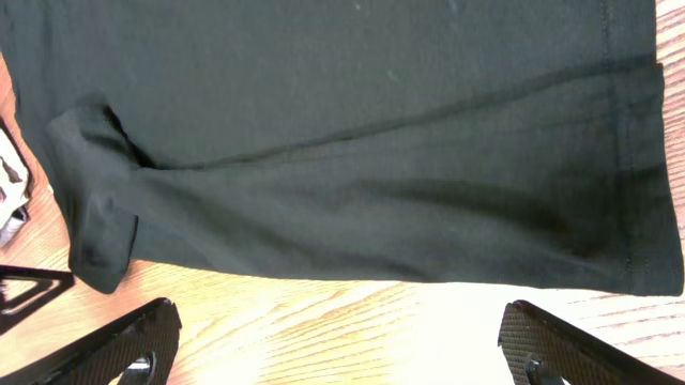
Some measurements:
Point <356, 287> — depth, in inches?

About 11.1 in.

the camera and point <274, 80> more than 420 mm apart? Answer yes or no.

No.

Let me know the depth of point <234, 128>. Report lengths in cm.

About 29.3 cm.

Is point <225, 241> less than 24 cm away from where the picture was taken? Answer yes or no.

No.

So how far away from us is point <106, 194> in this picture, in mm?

About 384 mm.

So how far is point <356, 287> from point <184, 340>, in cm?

About 27.8 cm.

